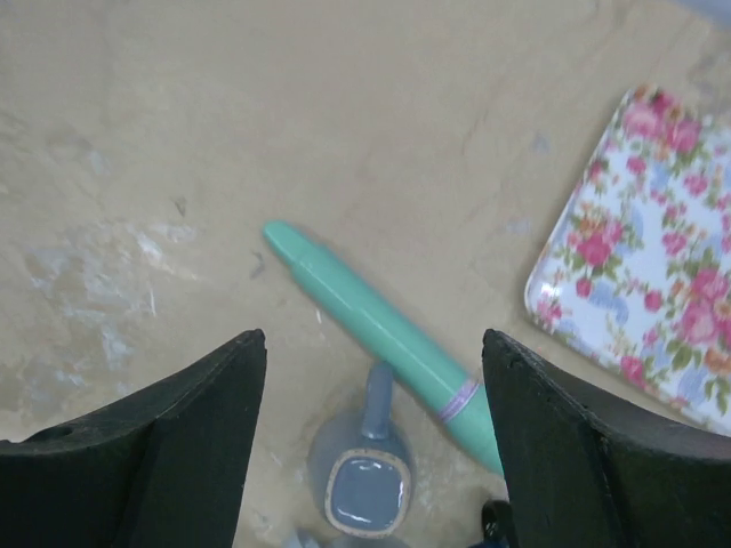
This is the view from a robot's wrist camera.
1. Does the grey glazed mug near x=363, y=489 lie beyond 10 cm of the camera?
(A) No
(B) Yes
(B)
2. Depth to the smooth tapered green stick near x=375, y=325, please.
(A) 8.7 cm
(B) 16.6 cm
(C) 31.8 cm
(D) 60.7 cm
(C)
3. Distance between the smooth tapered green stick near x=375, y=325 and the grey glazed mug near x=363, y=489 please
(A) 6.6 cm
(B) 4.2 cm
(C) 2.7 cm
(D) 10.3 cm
(D)
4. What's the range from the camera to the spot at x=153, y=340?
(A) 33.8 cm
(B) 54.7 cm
(A)
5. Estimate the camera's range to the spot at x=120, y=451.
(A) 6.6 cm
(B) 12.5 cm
(A)
